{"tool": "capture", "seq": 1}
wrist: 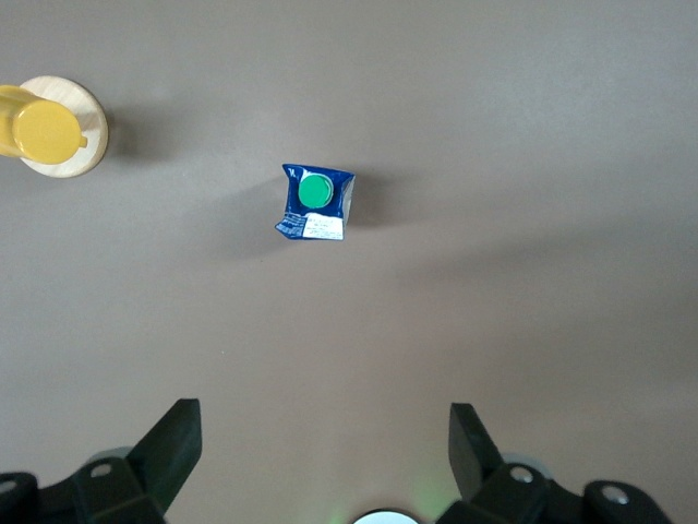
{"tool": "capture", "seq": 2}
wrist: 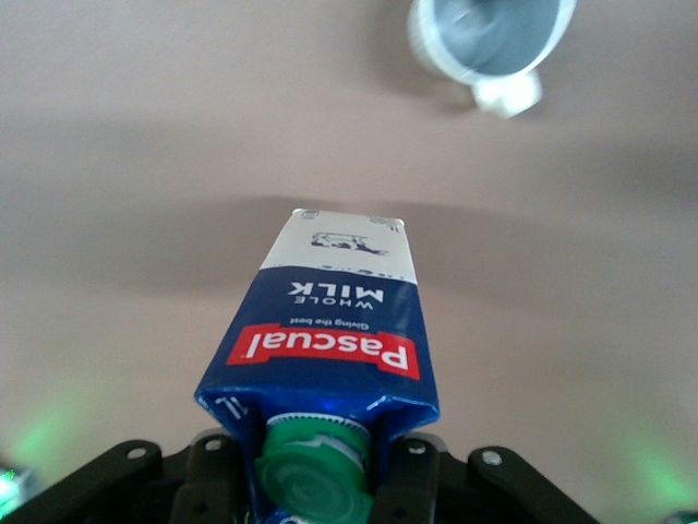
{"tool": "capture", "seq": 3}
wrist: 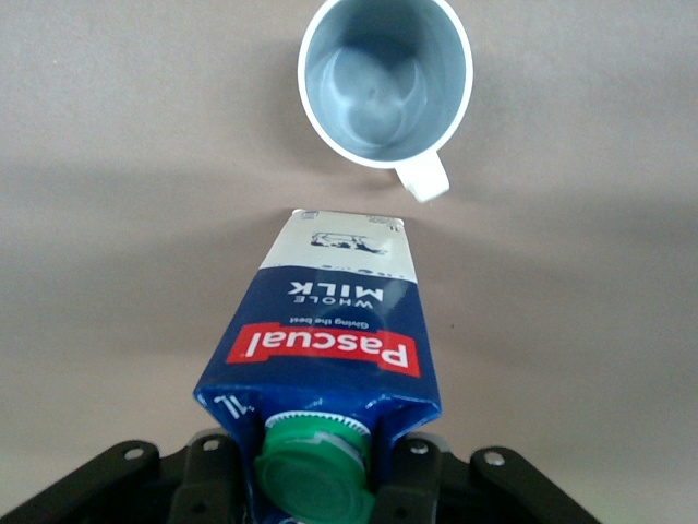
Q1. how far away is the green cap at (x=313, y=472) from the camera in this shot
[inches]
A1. 4.2 inches

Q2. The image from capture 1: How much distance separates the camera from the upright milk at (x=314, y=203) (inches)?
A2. 15.6 inches

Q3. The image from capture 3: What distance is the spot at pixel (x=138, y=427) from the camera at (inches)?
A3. 14.3 inches

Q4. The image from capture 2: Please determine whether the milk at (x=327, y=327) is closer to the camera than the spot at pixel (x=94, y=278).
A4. yes

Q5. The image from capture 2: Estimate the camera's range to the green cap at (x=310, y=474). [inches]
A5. 4.3 inches

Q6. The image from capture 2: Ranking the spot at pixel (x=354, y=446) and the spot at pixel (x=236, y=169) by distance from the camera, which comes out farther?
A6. the spot at pixel (x=236, y=169)

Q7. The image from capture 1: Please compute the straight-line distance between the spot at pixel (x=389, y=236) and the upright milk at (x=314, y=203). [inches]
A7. 9.1 inches

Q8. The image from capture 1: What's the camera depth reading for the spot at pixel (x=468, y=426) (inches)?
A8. 5.2 inches

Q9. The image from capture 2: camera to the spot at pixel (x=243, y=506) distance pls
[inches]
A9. 4.3 inches

